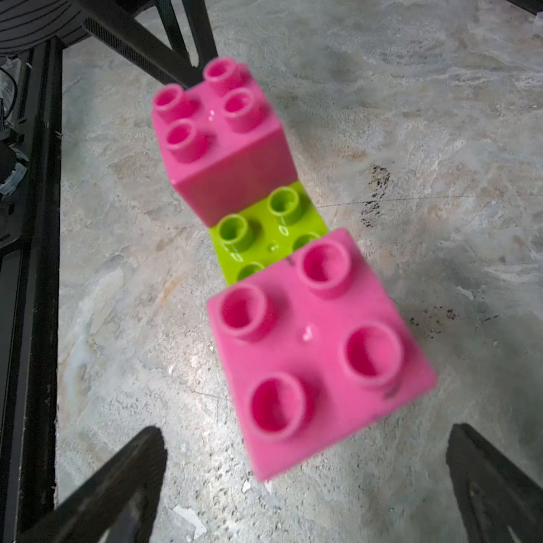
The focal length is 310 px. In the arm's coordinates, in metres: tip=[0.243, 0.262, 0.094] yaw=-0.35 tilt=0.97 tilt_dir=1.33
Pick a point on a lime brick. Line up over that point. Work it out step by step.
Lime brick: at (255, 236)
Where the gripper would land: (303, 442)
Gap right in the picture ≈ -0.008 m
Gap up in the picture ≈ 0.048 m
Picture right, in the arm's axes = (cos(yaw), sin(yaw)) = (cos(-0.35), sin(-0.35)) = (0.939, -0.343)
Picture up, in the arm's axes = (-sin(yaw), cos(yaw)) = (0.343, 0.939)
Move = gap right · picture right + gap up · picture up = -0.008 · (0.939, -0.343) + 0.048 · (0.343, 0.939) = (0.009, 0.048) m
Target = tip + move = (0.243, 0.262) + (0.009, 0.048) = (0.252, 0.310) m
Distance to move = √(0.009² + 0.048²) = 0.049 m
Already lined up (within 0.02 m)? 0.049 ≥ 0.02, so no
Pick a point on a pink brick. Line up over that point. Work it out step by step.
Pink brick: at (226, 153)
Where the gripper would land: (303, 442)
Gap right in the picture ≈ -0.012 m
Gap up in the picture ≈ 0.061 m
Picture right, in the arm's axes = (cos(yaw), sin(yaw)) = (cos(-0.35), sin(-0.35)) = (0.939, -0.343)
Picture up, in the arm's axes = (-sin(yaw), cos(yaw)) = (0.343, 0.939)
Move = gap right · picture right + gap up · picture up = -0.012 · (0.939, -0.343) + 0.061 · (0.343, 0.939) = (0.010, 0.061) m
Target = tip + move = (0.243, 0.262) + (0.010, 0.061) = (0.253, 0.323) m
Distance to move = √(0.010² + 0.061²) = 0.062 m
Already lined up (within 0.02 m)? 0.062 ≥ 0.02, so no
